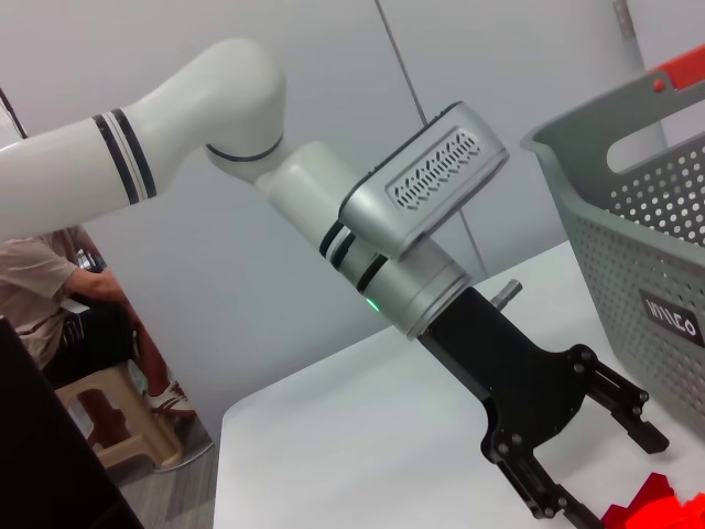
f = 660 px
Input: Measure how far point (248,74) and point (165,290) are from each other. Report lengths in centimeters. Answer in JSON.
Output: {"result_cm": 44.4}
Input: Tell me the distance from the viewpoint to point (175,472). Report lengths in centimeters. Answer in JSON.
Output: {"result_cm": 224.1}
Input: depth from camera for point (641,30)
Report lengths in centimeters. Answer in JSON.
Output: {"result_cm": 71.9}
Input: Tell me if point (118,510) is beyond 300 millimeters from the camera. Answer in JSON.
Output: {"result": true}
